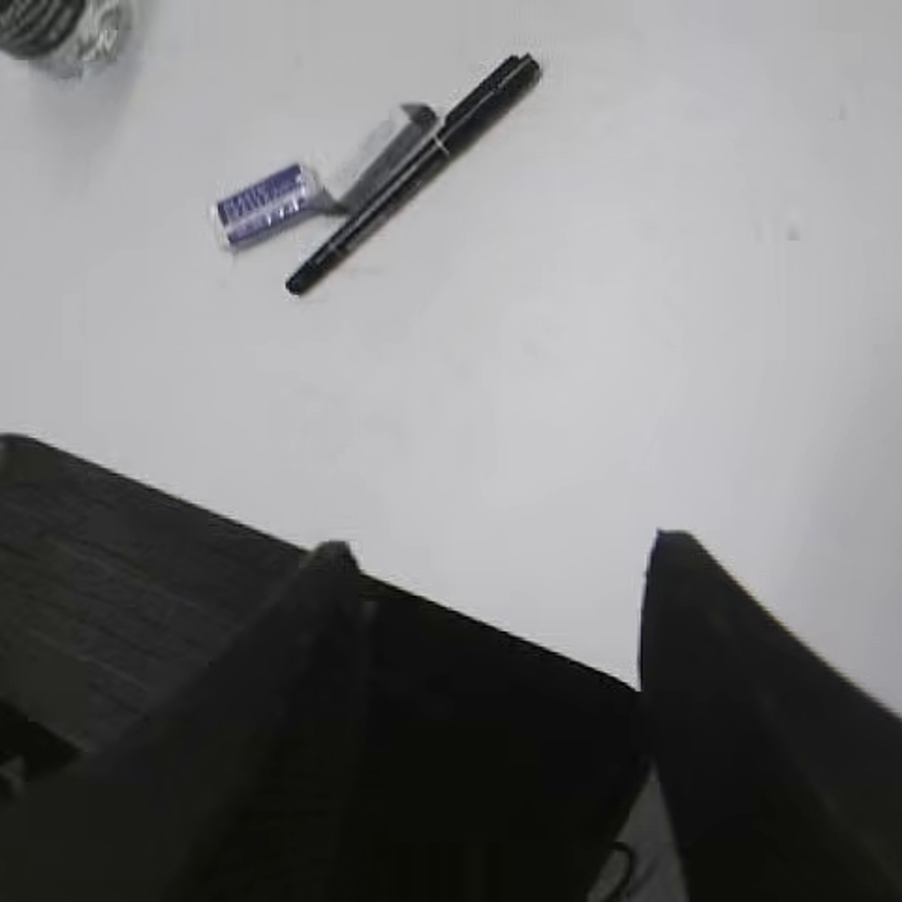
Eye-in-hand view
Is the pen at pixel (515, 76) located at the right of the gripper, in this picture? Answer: yep
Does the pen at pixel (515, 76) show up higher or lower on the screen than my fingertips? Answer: Higher.
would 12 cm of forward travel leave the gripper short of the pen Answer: yep
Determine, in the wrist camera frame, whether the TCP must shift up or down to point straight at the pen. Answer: Shift up.
